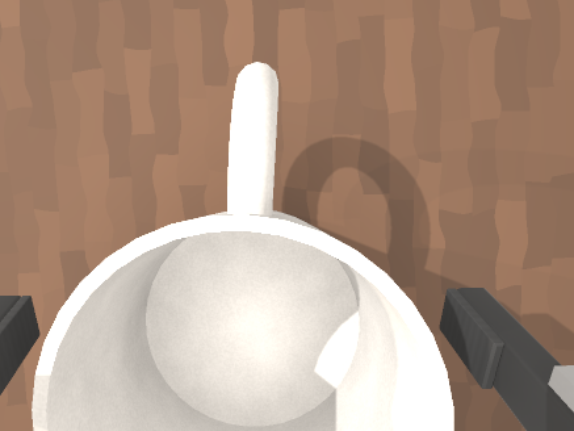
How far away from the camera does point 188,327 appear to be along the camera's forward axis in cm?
15.7

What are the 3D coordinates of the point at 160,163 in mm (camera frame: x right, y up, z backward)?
(-46, 19, -159)

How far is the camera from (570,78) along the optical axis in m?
0.164

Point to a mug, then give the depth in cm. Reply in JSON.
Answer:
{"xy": [243, 384], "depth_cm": 15.8}

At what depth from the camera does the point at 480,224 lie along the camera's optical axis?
16.4 cm

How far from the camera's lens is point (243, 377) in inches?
6.23

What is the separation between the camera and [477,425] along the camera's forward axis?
6.56 inches

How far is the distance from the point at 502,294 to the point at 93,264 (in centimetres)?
14.7

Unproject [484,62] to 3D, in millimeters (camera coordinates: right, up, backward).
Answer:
(65, 51, -163)

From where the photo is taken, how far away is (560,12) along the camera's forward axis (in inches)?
6.42

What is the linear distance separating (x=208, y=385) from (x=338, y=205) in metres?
0.080

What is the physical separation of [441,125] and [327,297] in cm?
7.1

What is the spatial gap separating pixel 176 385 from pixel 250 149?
0.106 m

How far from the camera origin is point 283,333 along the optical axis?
0.520ft

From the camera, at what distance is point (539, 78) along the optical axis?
0.536 ft
